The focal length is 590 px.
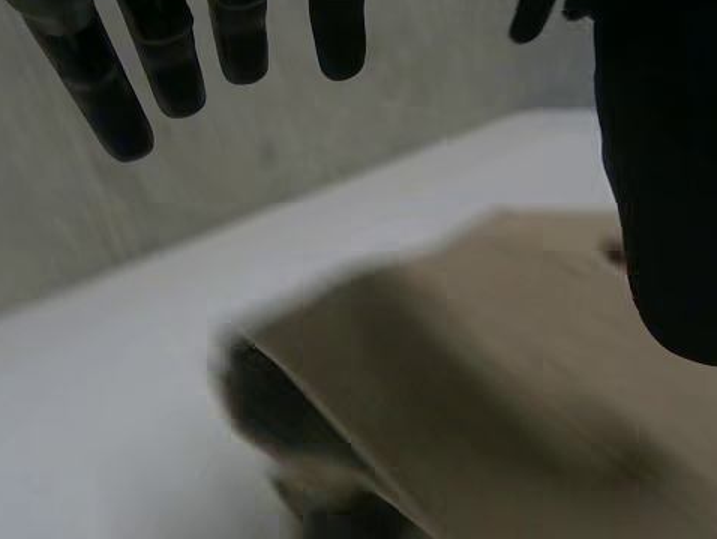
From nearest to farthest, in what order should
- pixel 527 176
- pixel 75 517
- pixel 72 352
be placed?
pixel 75 517
pixel 72 352
pixel 527 176

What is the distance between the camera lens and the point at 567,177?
72.6 cm

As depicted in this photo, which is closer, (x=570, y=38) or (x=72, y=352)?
(x=72, y=352)

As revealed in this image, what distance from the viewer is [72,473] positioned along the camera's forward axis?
384 millimetres

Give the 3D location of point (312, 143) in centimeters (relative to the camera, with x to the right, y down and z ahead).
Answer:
(-6.1, -16.7, 78.5)

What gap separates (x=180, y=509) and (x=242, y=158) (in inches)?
19.18

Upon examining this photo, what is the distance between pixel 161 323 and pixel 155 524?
245mm

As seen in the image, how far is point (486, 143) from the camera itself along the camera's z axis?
2.860ft

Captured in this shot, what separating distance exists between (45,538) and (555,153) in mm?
721

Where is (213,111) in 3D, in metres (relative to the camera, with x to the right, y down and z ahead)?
(-0.174, -0.189, 0.706)

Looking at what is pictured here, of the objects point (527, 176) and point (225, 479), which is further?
point (527, 176)

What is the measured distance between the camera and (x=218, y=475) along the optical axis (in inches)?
14.21

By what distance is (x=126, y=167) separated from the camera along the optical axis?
668 millimetres

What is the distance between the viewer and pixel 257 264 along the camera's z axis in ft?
2.060

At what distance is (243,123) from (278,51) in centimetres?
10.0

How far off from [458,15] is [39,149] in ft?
1.955

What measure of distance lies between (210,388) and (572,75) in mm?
860

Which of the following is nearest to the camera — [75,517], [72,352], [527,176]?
[75,517]

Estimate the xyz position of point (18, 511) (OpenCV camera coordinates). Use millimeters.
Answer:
(-214, 152, 362)

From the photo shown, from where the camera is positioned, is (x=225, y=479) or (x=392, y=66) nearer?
(x=225, y=479)

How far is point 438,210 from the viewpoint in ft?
2.244

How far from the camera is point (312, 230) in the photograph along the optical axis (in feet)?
2.254

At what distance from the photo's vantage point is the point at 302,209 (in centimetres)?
75.1
